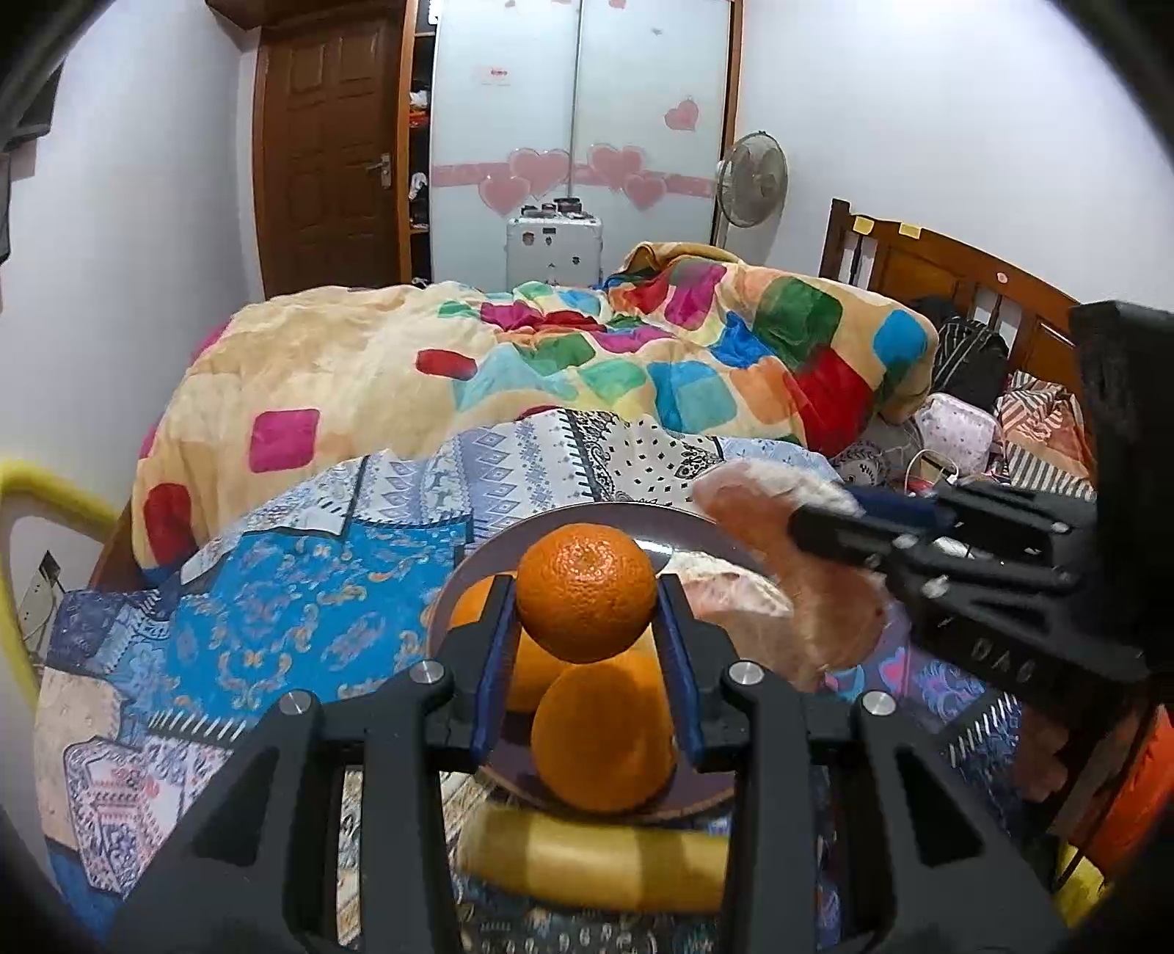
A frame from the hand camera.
depth of the small round orange tangerine at (585, 591) ... 4 in
